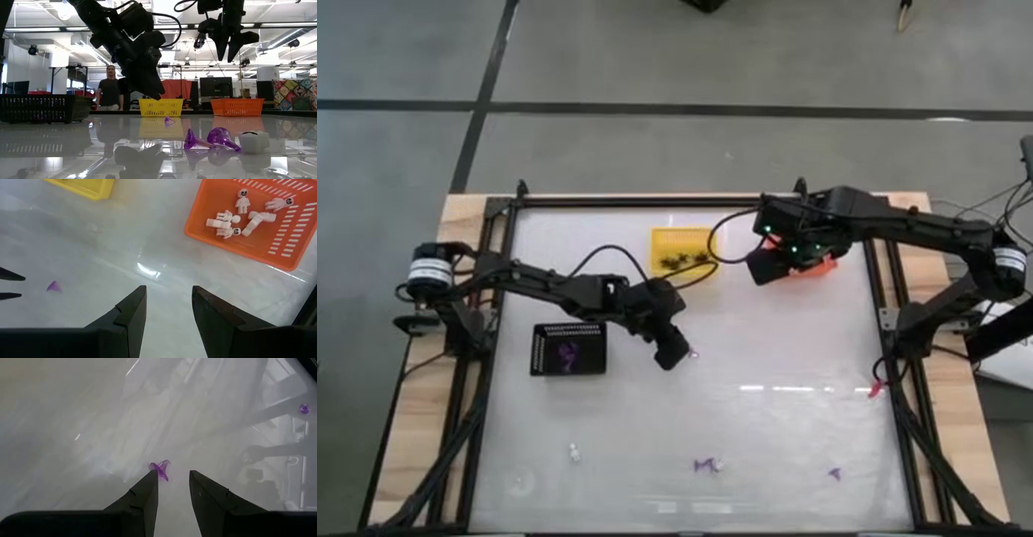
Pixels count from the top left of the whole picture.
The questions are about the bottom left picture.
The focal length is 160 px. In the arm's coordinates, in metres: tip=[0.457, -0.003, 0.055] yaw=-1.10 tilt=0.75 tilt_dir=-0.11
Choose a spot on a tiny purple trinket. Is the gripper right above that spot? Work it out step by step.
Tiny purple trinket: pixel (161, 468)
Spot straight below the gripper: (145, 481)
Offset right in the image ≈ 0.016 m
Offset up in the image ≈ 0.013 m
Image right, in the arm's axes = (cos(yaw), sin(yaw)) = (cos(-1.10), sin(-1.10)) = (0.454, -0.891)
Image up, in the arm's axes = (-sin(yaw), cos(yaw)) = (0.891, 0.454)
Move = offset right * image right + offset up * image up = 0.016 * (0.454, -0.891) + 0.013 * (0.891, 0.454) = (0.019, -0.008) m
Target = tip + move = (0.457, -0.003) + (0.019, -0.008) = (0.476, -0.011) m
Distance to move = sqrt(0.019^2 + (-0.008)^2) = 0.021 m
Lined up (within 0.02 m)? 0.021 >= 0.02, so no
